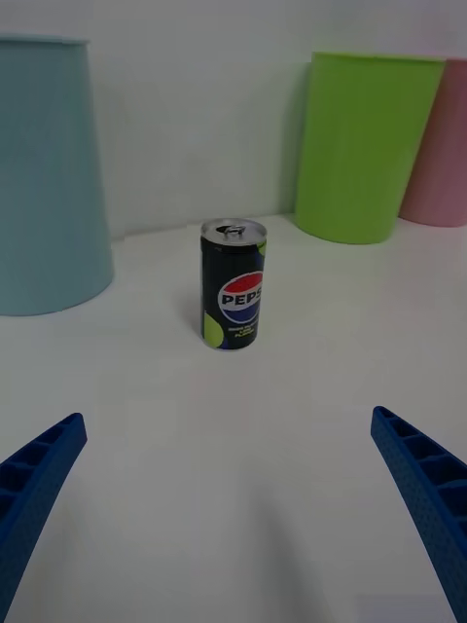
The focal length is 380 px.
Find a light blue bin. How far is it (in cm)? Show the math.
Location: (53, 235)
Opposite edges: (56, 41), (56, 311)
Size in the image = 311 - 41 = 270 px
Actual size ≈ 22.7 cm
Depth = focal length · actual size / size in the image = 380 · 22.7 / 270 = 31.9 cm
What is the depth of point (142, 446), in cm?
24.9
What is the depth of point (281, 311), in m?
0.396
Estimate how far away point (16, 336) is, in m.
0.349
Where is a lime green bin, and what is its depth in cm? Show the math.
Location: (362, 137)
Opposite edges: (357, 243), (378, 58)
Size in the image = √((378 - 357)² + (243 - 58)²) = 186 px
Actual size ≈ 21.9 cm
Depth = focal length · actual size / size in the image = 380 · 21.9 / 186 = 44.7 cm
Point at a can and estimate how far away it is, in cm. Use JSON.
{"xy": [233, 260], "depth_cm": 28.5}
